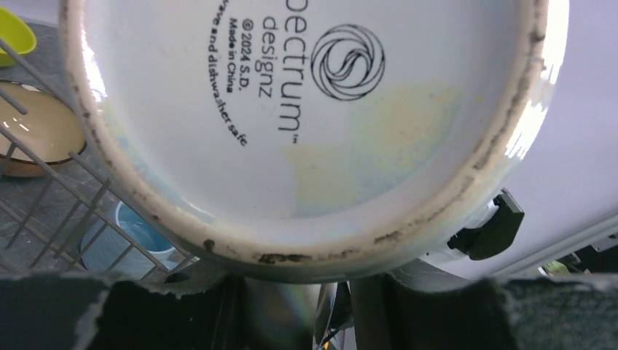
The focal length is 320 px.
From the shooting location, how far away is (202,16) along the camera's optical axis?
6.5 cm

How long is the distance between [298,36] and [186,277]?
0.06 meters

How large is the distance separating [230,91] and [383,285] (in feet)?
0.18

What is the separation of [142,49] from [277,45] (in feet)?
0.09

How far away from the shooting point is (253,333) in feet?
0.27

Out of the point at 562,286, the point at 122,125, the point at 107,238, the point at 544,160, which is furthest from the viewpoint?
the point at 544,160

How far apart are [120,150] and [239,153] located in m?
0.02

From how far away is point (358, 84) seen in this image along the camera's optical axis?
64 millimetres

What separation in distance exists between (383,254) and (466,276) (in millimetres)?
840

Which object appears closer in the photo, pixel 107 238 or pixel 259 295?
pixel 259 295

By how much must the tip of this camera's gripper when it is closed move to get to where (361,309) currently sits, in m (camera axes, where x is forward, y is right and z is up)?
(-0.050, 0.017, -0.024)

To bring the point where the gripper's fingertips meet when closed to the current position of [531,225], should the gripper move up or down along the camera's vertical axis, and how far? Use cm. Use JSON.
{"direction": "down", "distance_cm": 10.0}

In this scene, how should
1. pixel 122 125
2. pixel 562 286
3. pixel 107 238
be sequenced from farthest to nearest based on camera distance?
pixel 107 238, pixel 122 125, pixel 562 286

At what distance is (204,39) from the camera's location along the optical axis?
65 mm

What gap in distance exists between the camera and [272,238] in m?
0.06

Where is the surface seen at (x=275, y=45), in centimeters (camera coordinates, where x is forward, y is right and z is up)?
(6.6, -0.8, 2.7)

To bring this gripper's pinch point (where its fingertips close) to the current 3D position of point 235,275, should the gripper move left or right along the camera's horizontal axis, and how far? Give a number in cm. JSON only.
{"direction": "left", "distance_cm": 1.7}

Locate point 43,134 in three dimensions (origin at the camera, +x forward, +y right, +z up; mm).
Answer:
(418, -364, 56)

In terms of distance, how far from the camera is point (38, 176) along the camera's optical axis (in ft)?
1.36

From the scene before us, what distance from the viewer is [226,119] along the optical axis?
0.07 meters

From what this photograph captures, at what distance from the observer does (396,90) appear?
63mm

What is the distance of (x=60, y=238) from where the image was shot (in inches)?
15.39

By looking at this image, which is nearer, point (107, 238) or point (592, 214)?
point (107, 238)

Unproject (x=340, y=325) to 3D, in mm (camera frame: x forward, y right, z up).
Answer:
(557, 47, -266)

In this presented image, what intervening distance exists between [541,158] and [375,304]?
793 millimetres

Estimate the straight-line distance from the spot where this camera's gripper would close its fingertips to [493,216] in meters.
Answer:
0.35

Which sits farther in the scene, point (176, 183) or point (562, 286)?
point (176, 183)
